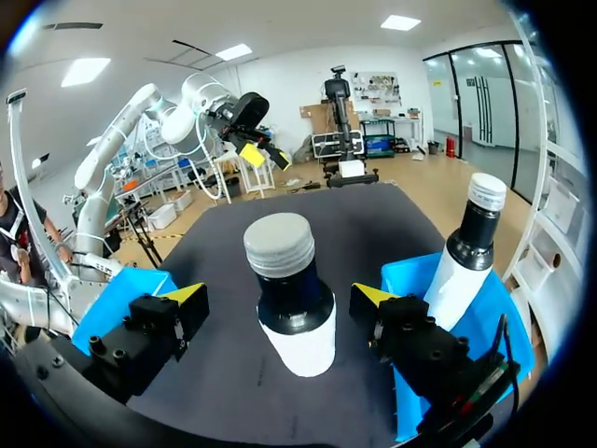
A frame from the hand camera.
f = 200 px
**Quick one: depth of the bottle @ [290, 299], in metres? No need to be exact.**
0.12

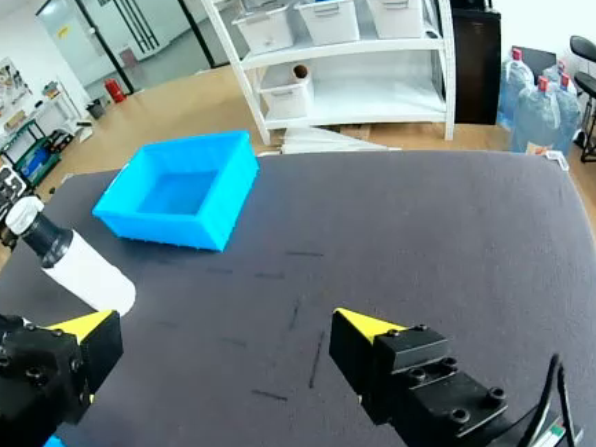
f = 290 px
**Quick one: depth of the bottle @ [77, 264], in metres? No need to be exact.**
0.25

